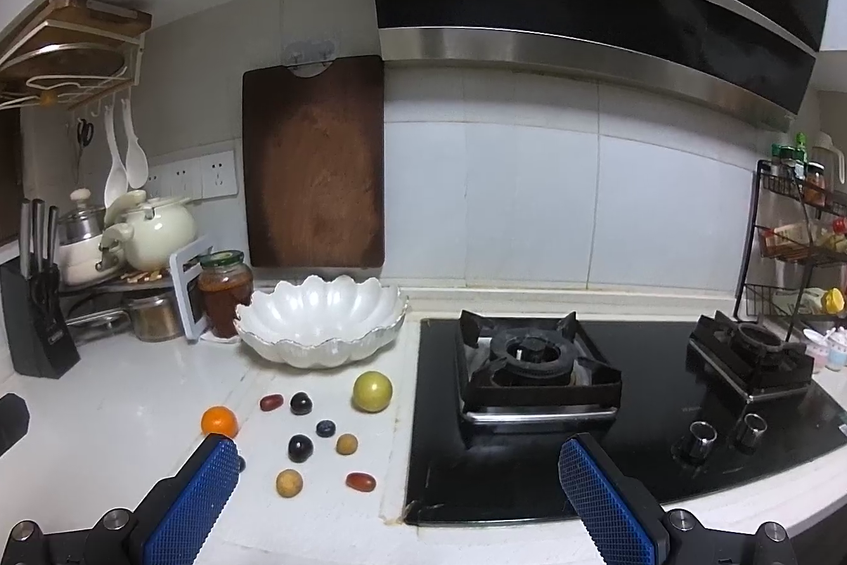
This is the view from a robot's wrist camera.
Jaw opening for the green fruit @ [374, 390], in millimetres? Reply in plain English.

The span of the green fruit @ [374, 390] from edge to edge is 47 mm.

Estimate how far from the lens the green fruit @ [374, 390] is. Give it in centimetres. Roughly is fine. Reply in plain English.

The distance between the lens and the green fruit @ [374, 390] is 45 cm.

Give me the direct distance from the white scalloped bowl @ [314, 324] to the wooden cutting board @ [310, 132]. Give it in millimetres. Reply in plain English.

The straight-line distance between the white scalloped bowl @ [314, 324] and the wooden cutting board @ [310, 132] is 346 mm.

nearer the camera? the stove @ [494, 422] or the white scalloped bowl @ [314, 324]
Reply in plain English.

Checking the stove @ [494, 422] against the white scalloped bowl @ [314, 324], the one with less depth is the stove.

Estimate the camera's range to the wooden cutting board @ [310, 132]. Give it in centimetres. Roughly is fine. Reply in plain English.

The wooden cutting board @ [310, 132] is at a depth of 62 cm.

